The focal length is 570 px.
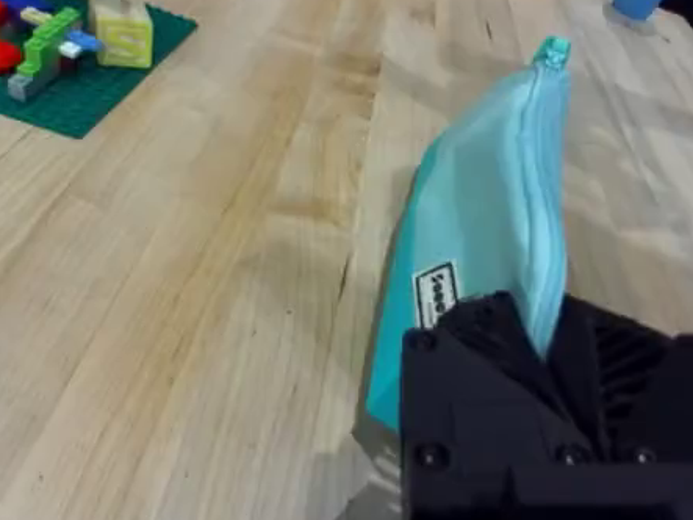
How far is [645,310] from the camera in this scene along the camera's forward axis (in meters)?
0.323

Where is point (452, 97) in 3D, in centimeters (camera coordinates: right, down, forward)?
(8.5, -12.9, 45.0)

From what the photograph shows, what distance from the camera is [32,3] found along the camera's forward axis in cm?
33.6

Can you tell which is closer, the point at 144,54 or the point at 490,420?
the point at 490,420

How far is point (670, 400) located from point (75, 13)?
0.342 m

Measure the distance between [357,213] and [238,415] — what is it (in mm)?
140

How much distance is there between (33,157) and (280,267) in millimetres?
131

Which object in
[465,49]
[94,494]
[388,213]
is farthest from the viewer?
[465,49]

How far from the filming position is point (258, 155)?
1.097 ft

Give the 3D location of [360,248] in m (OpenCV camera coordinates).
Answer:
(0.008, -0.006, 0.300)

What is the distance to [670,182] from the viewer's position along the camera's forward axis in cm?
44.6

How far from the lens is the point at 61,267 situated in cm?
24.8

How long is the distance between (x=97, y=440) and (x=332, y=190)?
0.181 m

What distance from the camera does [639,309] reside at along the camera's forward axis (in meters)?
0.323

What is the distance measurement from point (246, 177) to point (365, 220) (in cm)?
6.9

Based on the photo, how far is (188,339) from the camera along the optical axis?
0.237m

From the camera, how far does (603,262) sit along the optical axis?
347 mm

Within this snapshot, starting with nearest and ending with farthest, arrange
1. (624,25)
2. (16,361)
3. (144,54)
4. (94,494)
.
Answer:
(94,494) → (16,361) → (144,54) → (624,25)

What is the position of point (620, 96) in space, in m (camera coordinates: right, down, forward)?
(0.272, -0.163, 0.548)

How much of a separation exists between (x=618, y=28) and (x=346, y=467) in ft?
2.320

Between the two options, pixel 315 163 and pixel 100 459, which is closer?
pixel 100 459

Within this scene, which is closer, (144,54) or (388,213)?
(388,213)

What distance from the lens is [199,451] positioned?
206 mm
